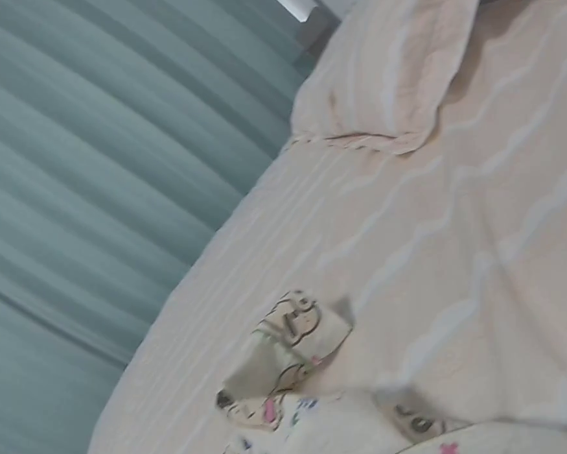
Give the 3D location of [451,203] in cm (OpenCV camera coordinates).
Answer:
(11.6, -2.1, 22.2)

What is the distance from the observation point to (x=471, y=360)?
12.7cm

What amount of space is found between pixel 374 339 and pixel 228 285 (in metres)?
0.432

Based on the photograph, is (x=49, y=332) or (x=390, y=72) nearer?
(x=390, y=72)

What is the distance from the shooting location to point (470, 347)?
0.435 feet

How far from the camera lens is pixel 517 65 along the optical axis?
0.287 m

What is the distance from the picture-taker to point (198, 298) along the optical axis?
779 mm

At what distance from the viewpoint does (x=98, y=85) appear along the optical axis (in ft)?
4.456

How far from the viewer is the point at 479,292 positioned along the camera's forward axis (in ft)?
0.491

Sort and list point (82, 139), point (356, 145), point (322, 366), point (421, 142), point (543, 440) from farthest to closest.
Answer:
1. point (82, 139)
2. point (356, 145)
3. point (421, 142)
4. point (322, 366)
5. point (543, 440)

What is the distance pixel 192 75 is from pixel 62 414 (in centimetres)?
190.0

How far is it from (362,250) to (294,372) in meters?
0.120

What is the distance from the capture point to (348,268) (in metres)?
0.275

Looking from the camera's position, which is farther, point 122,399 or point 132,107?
point 132,107

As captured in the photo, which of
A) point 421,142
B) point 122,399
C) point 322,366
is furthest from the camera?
point 122,399

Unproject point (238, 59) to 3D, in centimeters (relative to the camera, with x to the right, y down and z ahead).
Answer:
(-20.1, -70.6, 143.1)

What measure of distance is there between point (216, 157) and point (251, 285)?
3.670 feet

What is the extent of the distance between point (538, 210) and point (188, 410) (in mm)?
436

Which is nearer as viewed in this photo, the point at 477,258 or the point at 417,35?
the point at 477,258

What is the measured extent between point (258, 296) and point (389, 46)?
34.0 centimetres

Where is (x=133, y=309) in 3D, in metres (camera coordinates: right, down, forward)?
(-0.754, 0.367, 1.600)

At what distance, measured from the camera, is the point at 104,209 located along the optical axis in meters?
1.478

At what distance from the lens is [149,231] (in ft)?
5.022
